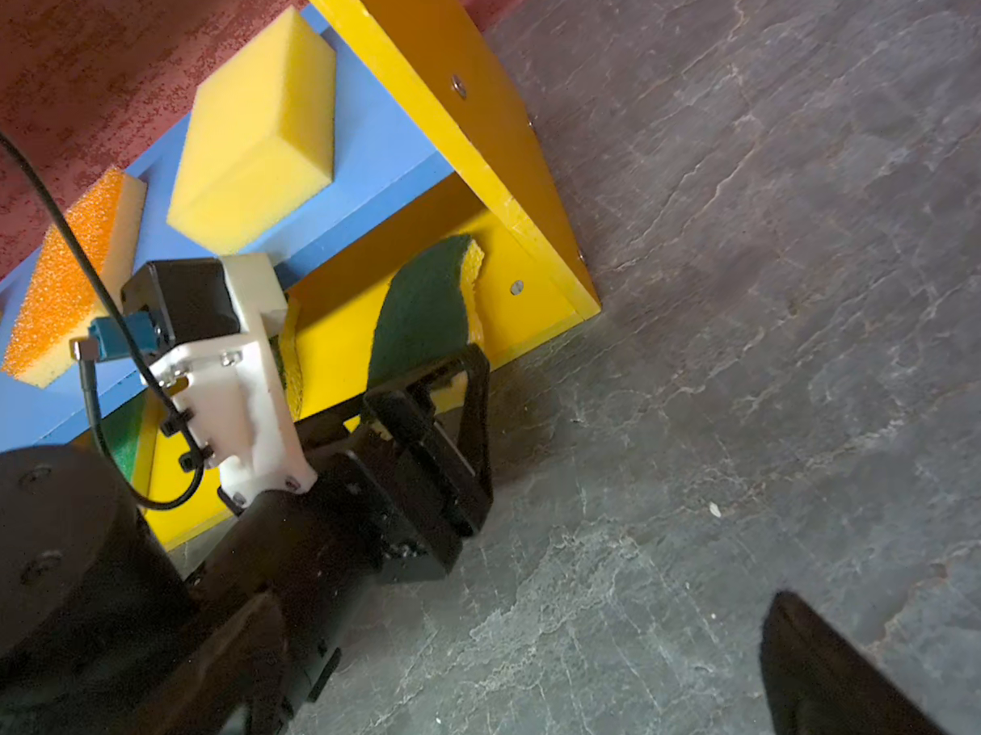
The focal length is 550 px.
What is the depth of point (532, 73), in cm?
43.8
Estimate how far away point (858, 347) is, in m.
0.240
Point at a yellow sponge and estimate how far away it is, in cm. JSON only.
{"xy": [257, 163], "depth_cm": 22.5}
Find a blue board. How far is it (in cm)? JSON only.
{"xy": [391, 163], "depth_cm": 22.0}
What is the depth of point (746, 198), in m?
0.298
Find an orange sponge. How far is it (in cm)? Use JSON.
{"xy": [63, 304], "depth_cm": 28.8}
